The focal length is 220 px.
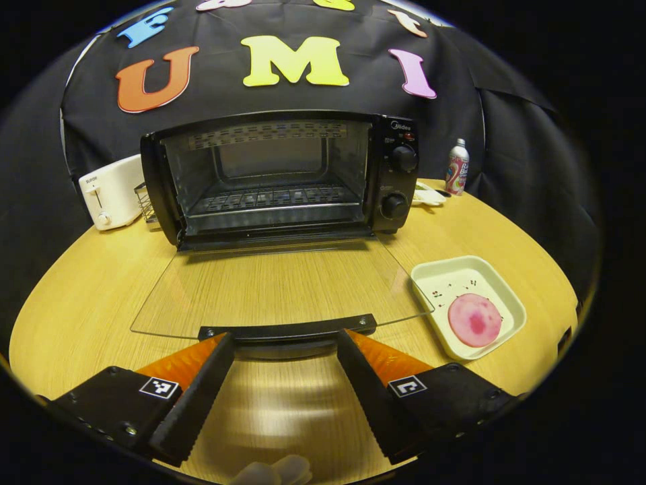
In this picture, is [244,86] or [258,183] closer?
[258,183]

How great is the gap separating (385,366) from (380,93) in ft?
2.531

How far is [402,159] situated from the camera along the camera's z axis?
21.3cm

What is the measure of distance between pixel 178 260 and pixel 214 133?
19.9cm

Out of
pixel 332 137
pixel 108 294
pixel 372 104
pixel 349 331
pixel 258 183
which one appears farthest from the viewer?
pixel 372 104

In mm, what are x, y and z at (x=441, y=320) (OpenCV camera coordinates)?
(122, 85, 180)

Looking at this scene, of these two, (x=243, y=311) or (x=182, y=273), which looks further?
(x=182, y=273)

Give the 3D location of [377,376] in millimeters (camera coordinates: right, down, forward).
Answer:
(30, 73, 84)

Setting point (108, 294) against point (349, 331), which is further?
point (108, 294)

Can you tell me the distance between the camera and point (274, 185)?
361mm

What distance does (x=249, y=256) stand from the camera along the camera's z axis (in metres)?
0.254

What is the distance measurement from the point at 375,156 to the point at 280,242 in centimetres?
16.0

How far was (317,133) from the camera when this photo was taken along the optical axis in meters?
0.266

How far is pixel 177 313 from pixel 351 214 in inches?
9.39

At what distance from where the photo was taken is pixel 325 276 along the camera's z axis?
23.1 cm

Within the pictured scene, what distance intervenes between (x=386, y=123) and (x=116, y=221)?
48.8 centimetres

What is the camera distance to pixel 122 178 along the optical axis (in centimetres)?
26.3

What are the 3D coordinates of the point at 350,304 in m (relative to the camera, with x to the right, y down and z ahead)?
(0.028, 0.067, 0.198)

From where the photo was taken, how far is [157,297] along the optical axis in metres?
0.178

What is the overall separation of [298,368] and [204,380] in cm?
8.3

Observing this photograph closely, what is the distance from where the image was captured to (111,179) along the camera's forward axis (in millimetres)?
232

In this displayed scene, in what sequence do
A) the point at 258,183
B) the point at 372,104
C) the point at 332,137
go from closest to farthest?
the point at 332,137, the point at 258,183, the point at 372,104

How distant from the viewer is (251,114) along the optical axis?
0.551 ft
